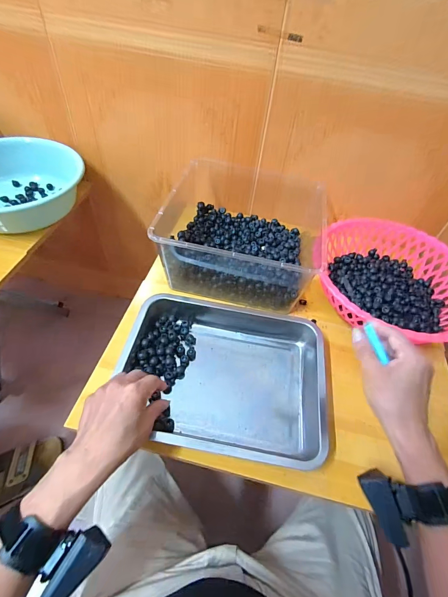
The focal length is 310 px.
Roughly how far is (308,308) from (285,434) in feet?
0.838

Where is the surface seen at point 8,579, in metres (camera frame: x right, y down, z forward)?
(-0.188, 0.245, 0.272)

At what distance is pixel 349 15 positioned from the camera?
508mm

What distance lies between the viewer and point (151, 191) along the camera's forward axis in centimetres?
81.9

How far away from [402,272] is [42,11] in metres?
0.876

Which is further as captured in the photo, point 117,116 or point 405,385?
point 117,116

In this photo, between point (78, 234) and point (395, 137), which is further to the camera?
point (78, 234)

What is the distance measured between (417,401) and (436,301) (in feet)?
1.159

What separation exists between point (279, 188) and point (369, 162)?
193mm

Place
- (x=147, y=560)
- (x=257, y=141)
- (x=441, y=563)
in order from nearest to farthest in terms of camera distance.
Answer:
(x=441, y=563) < (x=147, y=560) < (x=257, y=141)

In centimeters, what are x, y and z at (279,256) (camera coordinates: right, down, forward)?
(11.5, -8.6, 64.6)

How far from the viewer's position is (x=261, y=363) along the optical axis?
53.9 cm

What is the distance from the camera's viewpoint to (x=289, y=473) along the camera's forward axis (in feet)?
1.428

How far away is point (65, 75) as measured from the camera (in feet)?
2.192

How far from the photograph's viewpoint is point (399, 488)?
343 millimetres

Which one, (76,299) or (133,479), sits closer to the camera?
(133,479)

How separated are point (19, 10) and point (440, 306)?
1.003 metres

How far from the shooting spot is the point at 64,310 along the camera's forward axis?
110.3cm

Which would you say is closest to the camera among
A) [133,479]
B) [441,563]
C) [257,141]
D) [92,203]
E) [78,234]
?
[441,563]

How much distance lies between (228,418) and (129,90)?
680mm

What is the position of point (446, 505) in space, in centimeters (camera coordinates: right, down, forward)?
(21.8, 20.3, 30.6)

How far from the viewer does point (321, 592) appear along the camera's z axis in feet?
1.398

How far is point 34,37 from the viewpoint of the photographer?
634mm
